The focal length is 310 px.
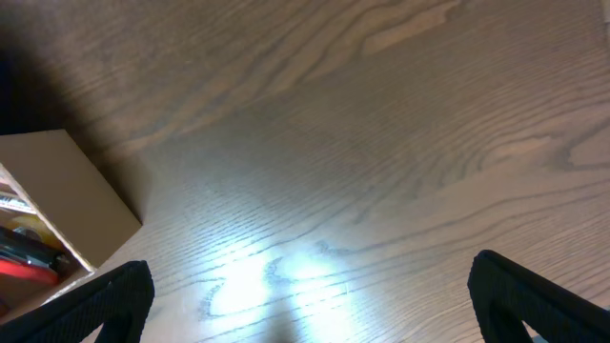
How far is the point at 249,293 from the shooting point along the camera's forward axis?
1.267 ft

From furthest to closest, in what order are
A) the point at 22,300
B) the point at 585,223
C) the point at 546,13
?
the point at 585,223, the point at 546,13, the point at 22,300

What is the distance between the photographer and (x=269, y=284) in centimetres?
38.5

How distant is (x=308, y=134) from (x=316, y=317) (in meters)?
0.238

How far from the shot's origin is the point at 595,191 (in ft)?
1.305

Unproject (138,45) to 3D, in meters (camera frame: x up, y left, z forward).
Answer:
(0.129, 0.169, 0.318)

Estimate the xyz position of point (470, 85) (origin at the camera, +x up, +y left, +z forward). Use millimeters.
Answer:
(98, -194, 355)

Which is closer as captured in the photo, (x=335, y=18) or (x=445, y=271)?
(x=335, y=18)

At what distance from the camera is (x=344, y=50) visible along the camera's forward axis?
335mm

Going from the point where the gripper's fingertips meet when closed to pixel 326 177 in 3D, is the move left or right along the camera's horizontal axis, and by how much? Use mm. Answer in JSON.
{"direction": "right", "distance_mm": 29}

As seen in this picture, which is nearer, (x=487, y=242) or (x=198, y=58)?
(x=198, y=58)

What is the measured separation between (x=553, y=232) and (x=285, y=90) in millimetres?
395

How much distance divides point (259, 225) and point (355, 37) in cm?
23.8

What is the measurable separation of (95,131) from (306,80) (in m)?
0.235

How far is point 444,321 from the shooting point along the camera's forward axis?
420mm

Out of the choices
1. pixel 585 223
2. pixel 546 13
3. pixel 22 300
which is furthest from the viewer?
pixel 585 223

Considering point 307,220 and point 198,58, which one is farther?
point 307,220

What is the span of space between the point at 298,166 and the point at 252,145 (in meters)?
0.058

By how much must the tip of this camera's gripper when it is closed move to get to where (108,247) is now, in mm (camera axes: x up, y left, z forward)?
(-37, 182, 193)

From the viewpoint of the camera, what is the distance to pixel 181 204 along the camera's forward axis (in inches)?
13.98

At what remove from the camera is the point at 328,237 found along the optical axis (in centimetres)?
37.9

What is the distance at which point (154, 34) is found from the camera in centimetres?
31.7

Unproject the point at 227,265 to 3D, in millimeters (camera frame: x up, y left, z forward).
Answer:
(-116, 91, 376)

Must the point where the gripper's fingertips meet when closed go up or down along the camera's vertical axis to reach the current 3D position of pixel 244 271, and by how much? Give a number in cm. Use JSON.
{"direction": "down", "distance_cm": 8.9}

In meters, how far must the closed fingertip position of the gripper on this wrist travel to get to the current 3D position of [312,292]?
0.322

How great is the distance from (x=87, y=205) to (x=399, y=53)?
14.04 inches

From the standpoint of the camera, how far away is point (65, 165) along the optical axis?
29.9cm
